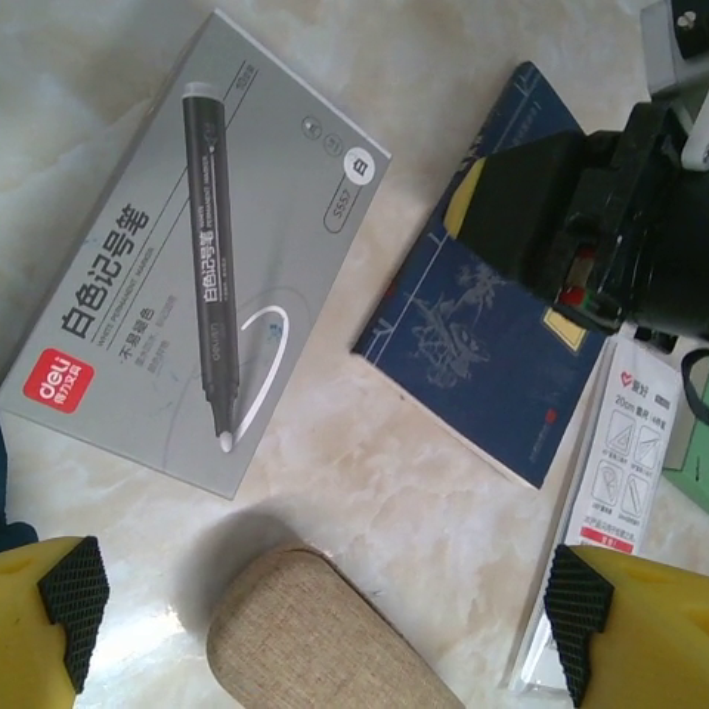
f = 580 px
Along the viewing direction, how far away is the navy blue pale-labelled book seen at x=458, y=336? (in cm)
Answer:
28.6 centimeters
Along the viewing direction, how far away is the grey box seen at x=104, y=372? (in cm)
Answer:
18.1 centimeters
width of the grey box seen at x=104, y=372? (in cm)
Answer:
8.1 centimeters
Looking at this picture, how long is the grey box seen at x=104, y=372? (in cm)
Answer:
14.4 centimeters
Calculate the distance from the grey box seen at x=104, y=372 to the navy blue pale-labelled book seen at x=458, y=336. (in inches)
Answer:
6.8 inches
